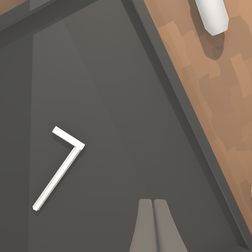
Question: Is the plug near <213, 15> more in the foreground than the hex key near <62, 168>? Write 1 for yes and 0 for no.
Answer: 1

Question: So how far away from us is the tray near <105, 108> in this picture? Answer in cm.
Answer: 25.4 centimetres

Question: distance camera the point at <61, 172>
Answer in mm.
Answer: 263 millimetres

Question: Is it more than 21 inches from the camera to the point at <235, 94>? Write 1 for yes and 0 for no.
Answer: 0

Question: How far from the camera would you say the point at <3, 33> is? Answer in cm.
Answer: 23.7 centimetres

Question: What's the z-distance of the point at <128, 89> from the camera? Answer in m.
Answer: 0.249 metres

